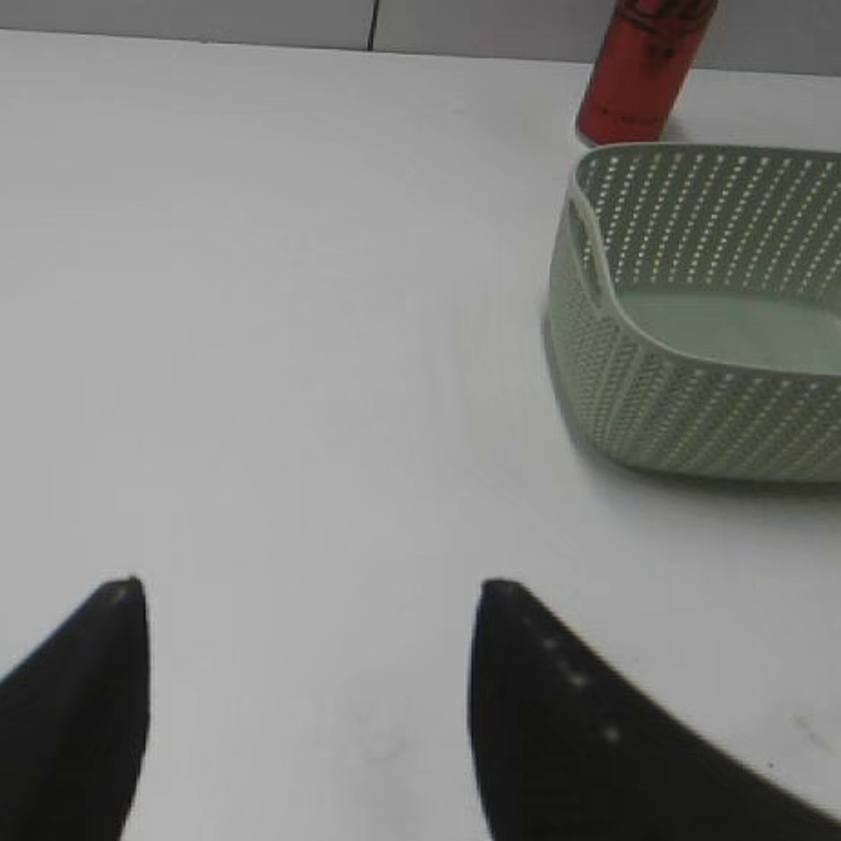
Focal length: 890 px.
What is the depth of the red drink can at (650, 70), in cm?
53.4
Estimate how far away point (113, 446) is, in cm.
39.4
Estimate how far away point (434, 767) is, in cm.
30.9
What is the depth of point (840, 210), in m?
0.452
